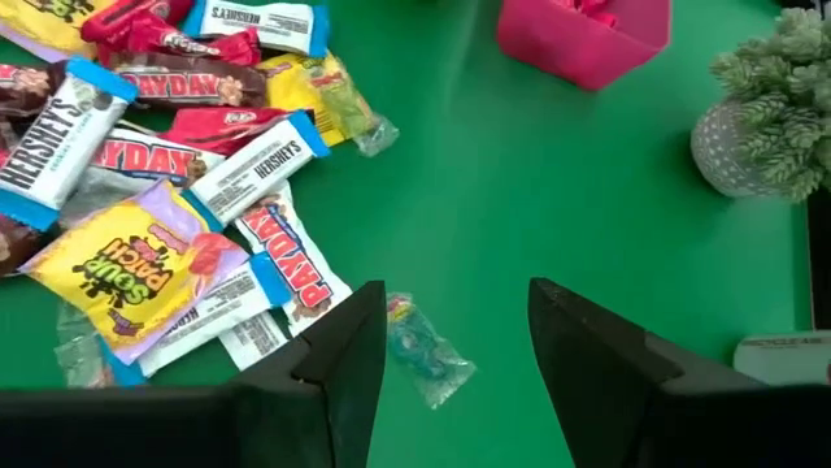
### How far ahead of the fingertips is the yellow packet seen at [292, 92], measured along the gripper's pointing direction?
20.7 cm

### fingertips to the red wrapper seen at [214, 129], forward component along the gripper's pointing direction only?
16.6 cm

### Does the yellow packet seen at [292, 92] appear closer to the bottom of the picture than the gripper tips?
no

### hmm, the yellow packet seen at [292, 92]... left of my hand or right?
left

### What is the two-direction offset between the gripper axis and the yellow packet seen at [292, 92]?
left by 9.4 cm and up by 4.3 cm

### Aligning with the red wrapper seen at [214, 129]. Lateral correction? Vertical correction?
left by 13.3 cm and up by 2.4 cm

